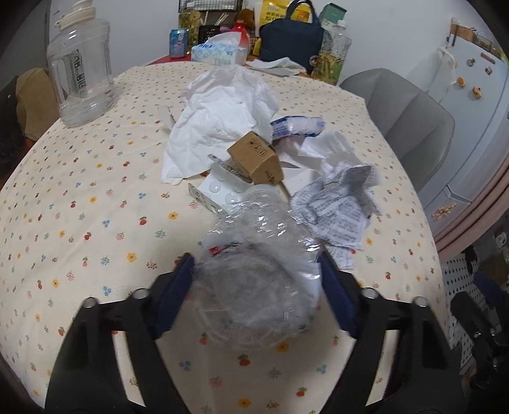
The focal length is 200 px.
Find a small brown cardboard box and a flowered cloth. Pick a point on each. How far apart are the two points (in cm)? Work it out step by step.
Small brown cardboard box: pixel (251, 153), depth ≈ 13.8 cm
Flowered cloth: pixel (91, 222), depth ≈ 12.5 cm
Difference across the image ≈ 14.9 cm
Depth difference = 13.8 − 12.5 = 1.3 cm
Total distance = √(difference across the image² + depth difference²) = √(14.9² + 1.3²) = 15.0 cm
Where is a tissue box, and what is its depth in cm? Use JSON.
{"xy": [214, 53], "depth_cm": 39.5}
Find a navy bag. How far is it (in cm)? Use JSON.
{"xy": [294, 39], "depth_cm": 44.8}
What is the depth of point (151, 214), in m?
0.143
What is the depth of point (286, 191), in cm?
17.9
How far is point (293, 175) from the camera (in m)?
0.178
